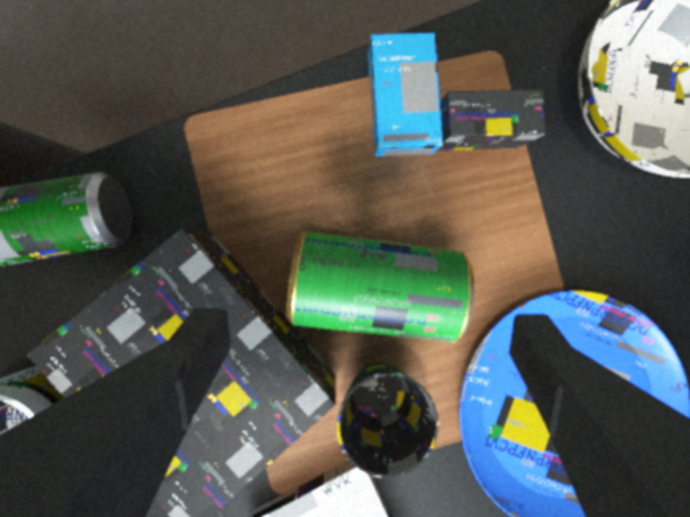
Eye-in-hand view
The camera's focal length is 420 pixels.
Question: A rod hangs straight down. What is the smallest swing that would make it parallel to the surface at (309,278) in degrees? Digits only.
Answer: 85

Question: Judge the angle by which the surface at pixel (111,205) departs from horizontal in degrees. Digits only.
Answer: 90

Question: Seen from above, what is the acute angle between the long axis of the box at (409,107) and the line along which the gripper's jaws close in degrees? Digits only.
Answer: 85

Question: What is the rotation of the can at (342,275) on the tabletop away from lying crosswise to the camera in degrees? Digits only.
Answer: 7

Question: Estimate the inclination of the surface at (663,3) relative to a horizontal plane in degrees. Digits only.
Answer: 63

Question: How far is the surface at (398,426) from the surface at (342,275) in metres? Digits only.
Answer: 0.13

